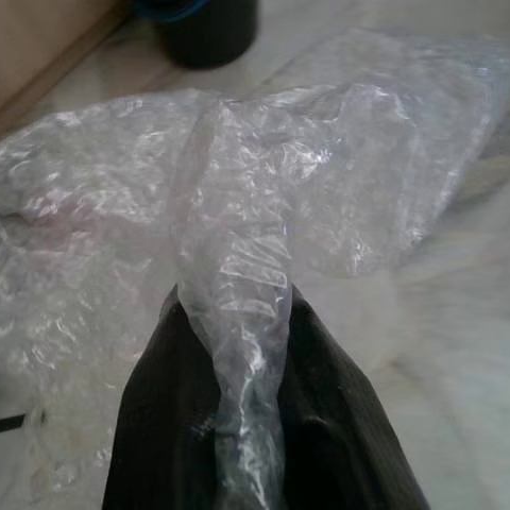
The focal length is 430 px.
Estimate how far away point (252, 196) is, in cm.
7.9
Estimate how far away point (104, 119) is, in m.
0.132
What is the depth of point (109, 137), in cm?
12.9
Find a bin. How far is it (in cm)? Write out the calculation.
Position in the image: (210, 27)
Edges: (156, 35), (256, 35)
Size in the image = 256 - 156 = 100 px
Real size ≈ 21.2 cm
Distance = focal length * real size / size in the image = 430 * 21.2 / 100 = 91.2 cm
